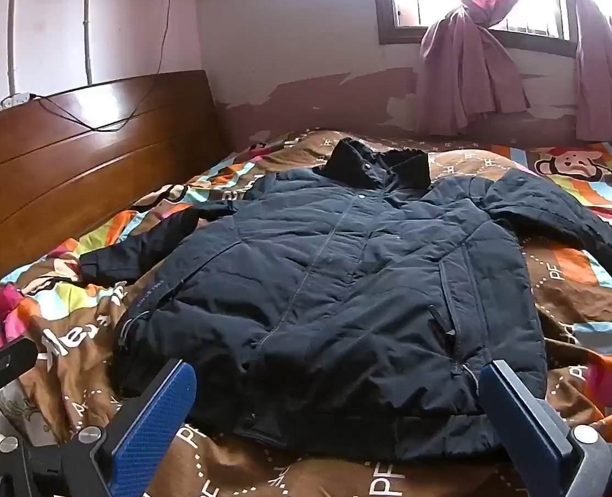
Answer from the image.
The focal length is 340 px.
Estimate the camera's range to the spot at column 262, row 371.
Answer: About 31.3 cm
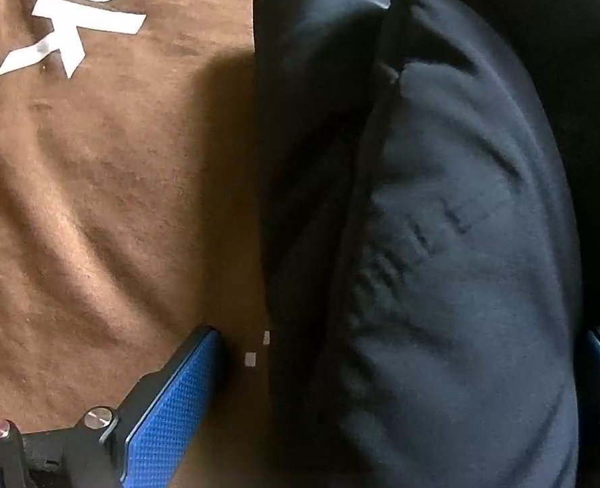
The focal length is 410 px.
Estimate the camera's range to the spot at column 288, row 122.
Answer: About 10.8 cm
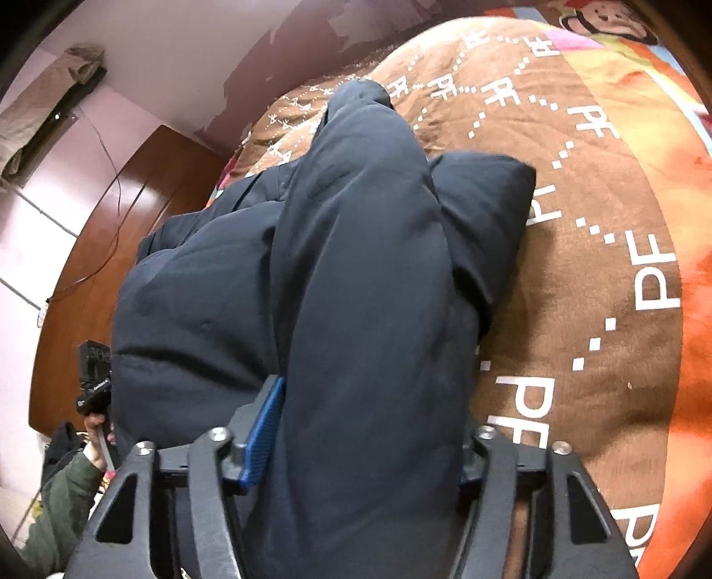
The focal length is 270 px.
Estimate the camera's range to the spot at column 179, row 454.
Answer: About 6.9 cm
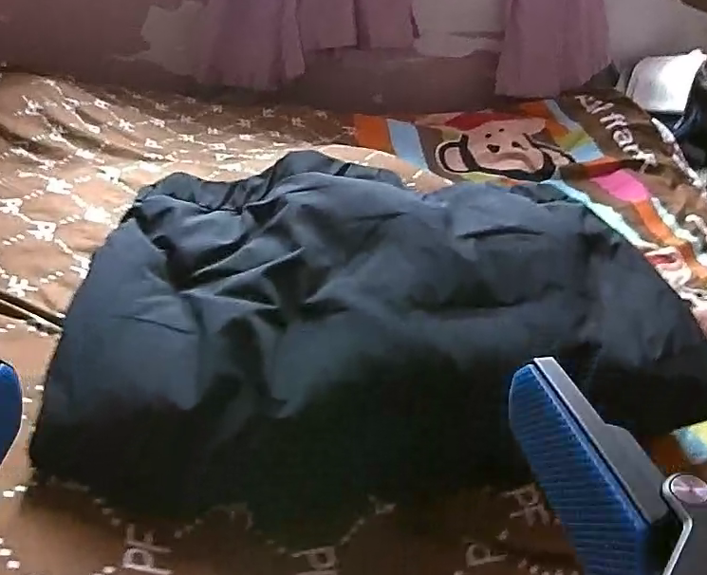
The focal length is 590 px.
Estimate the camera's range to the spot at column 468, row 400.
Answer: About 35.1 cm
